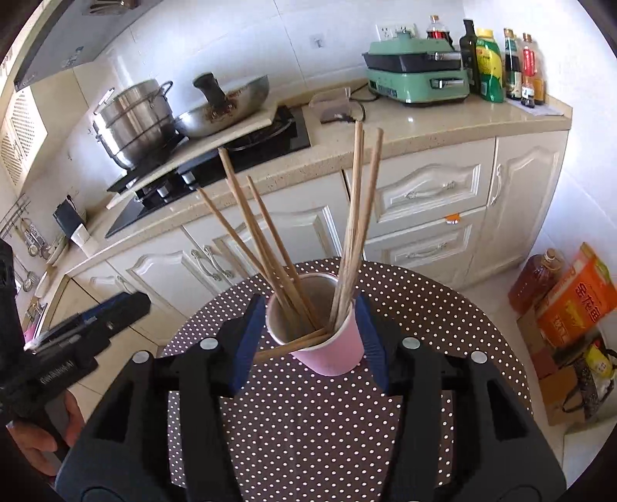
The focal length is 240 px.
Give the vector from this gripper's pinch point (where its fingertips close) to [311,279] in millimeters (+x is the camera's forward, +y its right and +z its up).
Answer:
(100, -1, -3)

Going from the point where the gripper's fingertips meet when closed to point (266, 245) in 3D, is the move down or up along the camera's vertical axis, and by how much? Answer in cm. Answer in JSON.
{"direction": "up", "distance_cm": 3.1}

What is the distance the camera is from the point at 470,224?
58.8 centimetres

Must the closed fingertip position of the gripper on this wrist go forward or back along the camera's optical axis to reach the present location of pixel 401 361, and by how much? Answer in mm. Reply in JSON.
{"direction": "back", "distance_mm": 60}

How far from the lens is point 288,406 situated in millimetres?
232

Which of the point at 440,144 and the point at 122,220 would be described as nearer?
the point at 440,144

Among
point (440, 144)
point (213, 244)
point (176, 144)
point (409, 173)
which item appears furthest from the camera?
point (176, 144)

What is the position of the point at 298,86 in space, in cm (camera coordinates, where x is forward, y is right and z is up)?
(80.3, -4.6, 60.0)

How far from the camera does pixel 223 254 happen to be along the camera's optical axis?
0.60m

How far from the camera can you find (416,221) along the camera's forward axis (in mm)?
567

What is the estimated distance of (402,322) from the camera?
0.27 meters

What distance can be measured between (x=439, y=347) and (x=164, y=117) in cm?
88.0

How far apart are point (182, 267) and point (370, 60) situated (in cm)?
85.3

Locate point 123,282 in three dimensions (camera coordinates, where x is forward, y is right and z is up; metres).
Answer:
(0.670, -0.691, -0.162)

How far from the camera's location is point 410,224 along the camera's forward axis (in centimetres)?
57.2

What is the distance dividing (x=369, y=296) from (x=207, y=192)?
0.41m

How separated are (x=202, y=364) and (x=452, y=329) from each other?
0.28 metres

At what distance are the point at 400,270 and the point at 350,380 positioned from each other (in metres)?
0.17

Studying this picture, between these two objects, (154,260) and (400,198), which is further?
(154,260)

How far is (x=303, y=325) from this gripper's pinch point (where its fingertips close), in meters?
0.11

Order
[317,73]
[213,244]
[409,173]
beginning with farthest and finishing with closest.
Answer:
[317,73] → [213,244] → [409,173]

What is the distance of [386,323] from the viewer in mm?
90

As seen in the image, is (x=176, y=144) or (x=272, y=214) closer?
(x=272, y=214)

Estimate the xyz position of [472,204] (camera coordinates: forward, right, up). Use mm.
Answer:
(536, 442, 94)

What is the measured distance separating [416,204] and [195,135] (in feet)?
1.99

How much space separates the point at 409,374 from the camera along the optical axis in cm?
6.2

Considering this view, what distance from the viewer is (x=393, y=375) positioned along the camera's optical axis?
0.06m
